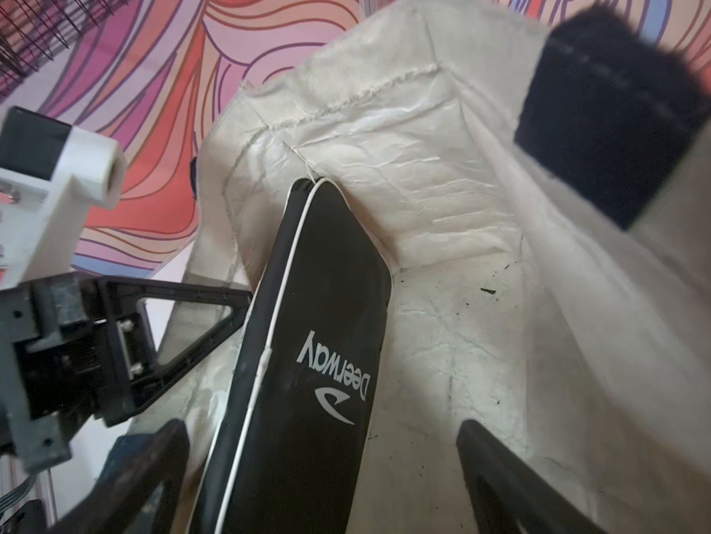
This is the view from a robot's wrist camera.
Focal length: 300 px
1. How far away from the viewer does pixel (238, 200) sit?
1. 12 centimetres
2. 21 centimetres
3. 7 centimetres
2
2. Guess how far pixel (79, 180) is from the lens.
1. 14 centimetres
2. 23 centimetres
1
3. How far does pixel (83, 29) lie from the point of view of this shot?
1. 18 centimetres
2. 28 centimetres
2
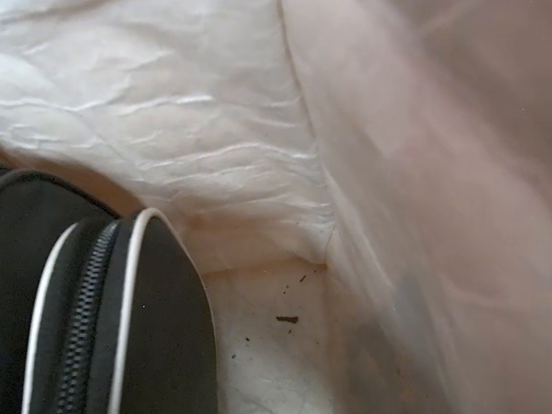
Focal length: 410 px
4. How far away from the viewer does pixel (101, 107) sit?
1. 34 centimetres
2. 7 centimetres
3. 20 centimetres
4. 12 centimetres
4
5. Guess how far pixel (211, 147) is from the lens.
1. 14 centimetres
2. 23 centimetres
1
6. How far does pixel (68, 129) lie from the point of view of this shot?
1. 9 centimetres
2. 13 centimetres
2
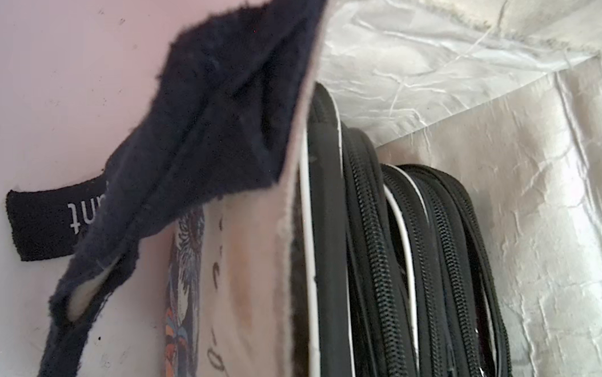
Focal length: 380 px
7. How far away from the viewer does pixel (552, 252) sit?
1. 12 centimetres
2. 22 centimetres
2
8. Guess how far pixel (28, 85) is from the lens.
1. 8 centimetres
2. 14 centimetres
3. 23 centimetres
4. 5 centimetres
3
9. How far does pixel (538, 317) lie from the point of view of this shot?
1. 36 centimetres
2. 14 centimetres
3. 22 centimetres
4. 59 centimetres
3
